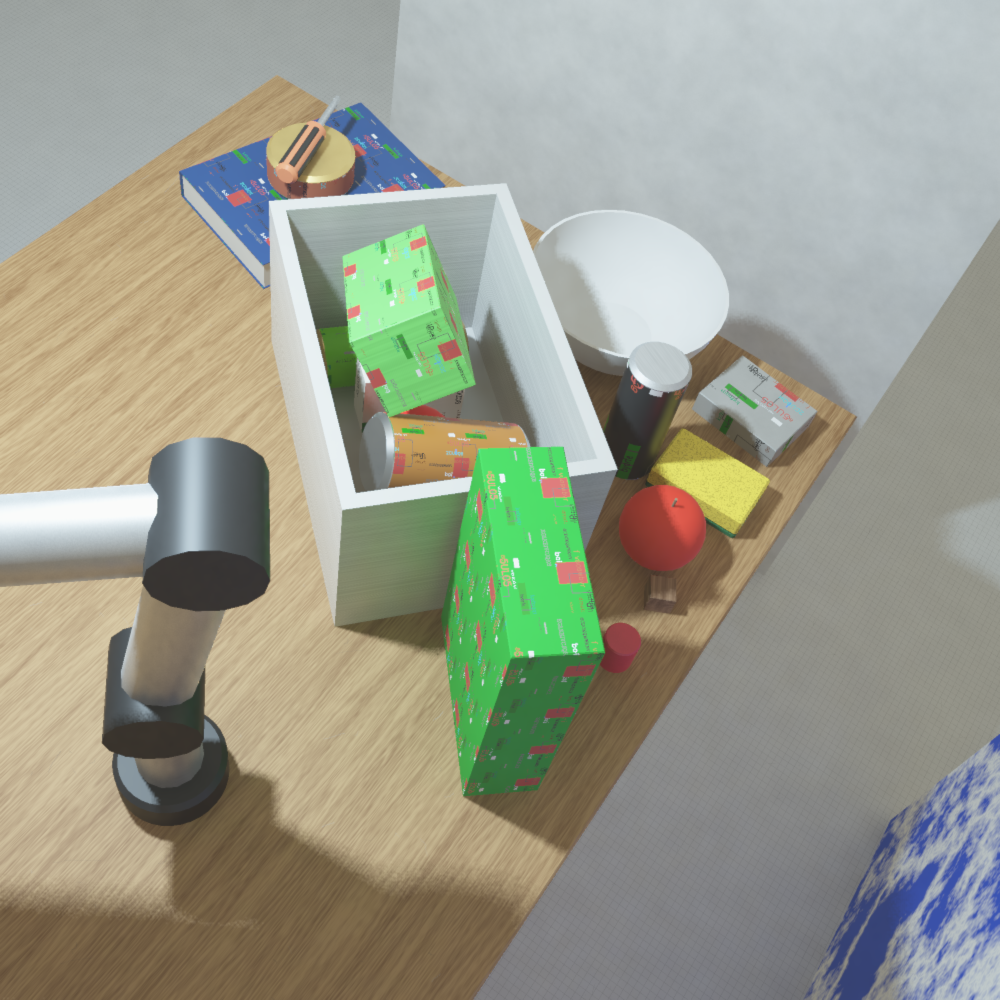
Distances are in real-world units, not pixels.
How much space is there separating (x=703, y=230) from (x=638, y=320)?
31.1cm

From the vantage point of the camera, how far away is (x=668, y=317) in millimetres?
1161

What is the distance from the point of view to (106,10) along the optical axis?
229.3 cm

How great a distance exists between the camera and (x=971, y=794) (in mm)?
1303

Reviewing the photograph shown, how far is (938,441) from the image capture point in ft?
6.517

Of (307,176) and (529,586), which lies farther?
(307,176)

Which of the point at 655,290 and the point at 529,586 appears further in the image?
the point at 655,290

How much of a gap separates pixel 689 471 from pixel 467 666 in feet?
1.030

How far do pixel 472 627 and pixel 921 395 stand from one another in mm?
1466

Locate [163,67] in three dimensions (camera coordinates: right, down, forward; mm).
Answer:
(-635, -816, 2225)

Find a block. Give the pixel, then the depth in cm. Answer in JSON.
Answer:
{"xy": [660, 594], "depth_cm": 97.0}

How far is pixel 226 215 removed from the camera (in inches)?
44.16

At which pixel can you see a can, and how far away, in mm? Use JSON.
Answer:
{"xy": [427, 448], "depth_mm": 881}

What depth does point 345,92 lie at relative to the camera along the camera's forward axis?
2.262 metres

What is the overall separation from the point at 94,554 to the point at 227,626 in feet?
1.196

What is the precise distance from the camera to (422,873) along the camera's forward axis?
0.837m

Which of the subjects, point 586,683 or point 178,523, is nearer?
point 178,523

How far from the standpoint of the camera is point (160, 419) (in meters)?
1.020

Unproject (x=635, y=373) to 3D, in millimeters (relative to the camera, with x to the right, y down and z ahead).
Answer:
(110, -102, 954)
